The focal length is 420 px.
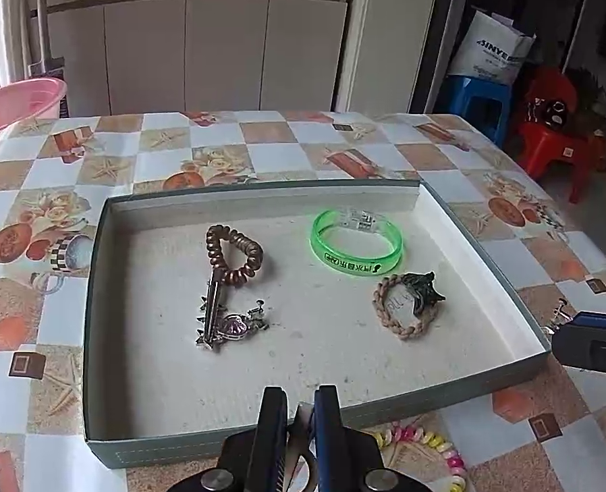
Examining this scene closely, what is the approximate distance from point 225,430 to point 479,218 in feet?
1.16

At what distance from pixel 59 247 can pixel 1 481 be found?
0.652 feet

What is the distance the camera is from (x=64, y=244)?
0.31 m

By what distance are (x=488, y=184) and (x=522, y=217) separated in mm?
67

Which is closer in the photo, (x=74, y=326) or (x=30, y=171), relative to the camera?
(x=74, y=326)

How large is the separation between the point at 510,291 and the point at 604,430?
13.5cm

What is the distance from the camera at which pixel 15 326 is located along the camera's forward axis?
23.7cm

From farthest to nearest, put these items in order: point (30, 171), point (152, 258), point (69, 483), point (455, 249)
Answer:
point (30, 171) → point (455, 249) → point (152, 258) → point (69, 483)

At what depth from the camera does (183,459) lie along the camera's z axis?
0.19m

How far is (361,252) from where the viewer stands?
13.53 inches

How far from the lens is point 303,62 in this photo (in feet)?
4.87

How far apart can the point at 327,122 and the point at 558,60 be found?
216.4 cm

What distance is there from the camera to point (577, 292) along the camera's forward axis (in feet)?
1.14

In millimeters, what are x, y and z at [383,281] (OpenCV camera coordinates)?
(61, 26, 308)

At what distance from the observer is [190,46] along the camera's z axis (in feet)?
4.40

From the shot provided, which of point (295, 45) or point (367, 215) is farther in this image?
point (295, 45)

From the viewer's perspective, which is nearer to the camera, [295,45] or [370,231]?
[370,231]

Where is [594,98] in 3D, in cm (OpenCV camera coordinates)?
(197.4, -107.1, 222.0)

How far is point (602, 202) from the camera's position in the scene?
6.234ft

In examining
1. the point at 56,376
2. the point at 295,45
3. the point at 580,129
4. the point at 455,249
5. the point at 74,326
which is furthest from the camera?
the point at 580,129

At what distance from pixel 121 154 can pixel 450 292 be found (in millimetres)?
375

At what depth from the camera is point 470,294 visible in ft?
1.06

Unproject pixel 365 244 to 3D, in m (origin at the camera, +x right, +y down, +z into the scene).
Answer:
(0.053, -0.001, 0.352)
